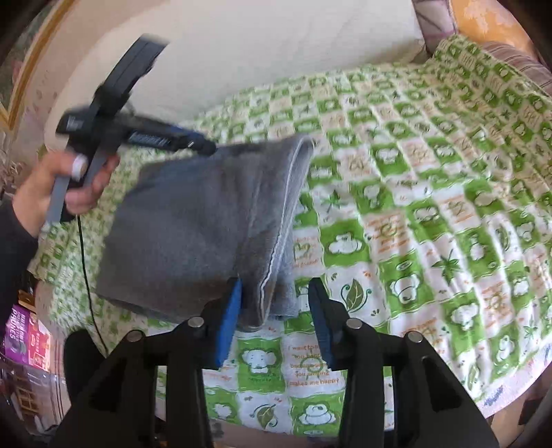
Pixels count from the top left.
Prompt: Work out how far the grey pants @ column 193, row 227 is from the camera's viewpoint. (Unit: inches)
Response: About 7.0 inches from the camera.

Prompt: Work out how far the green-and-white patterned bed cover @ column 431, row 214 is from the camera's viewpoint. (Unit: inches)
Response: About 6.0 inches from the camera.

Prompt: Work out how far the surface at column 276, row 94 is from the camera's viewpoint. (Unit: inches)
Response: About 14.0 inches from the camera.

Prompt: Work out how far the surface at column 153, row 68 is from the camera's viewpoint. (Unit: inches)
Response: About 14.5 inches from the camera.

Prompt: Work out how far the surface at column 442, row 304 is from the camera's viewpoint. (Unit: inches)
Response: About 4.3 inches from the camera.

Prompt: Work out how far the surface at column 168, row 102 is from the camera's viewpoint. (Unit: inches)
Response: About 18.3 inches from the camera.

